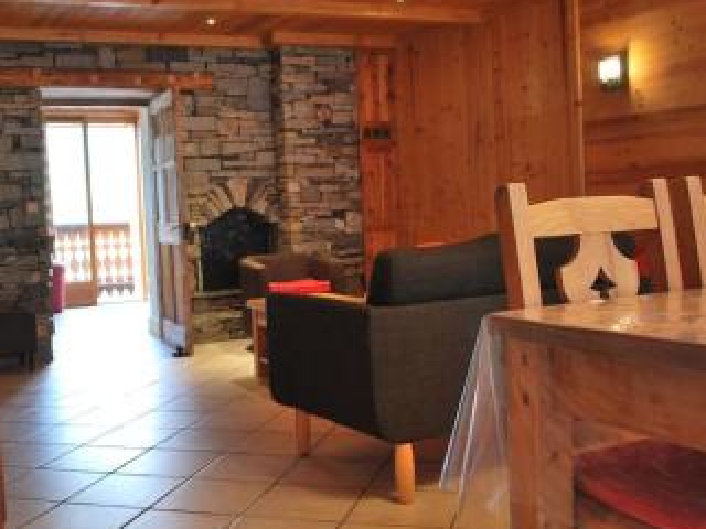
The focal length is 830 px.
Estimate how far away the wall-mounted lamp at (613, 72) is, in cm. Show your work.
Opposite edges: (612, 52), (612, 90)
True size: about 25.7 cm
Apparent size = 90 - 52 = 38 px
Depth = focal length * true size / apparent size = 830 * 25.7 / 38 = 561.3 cm
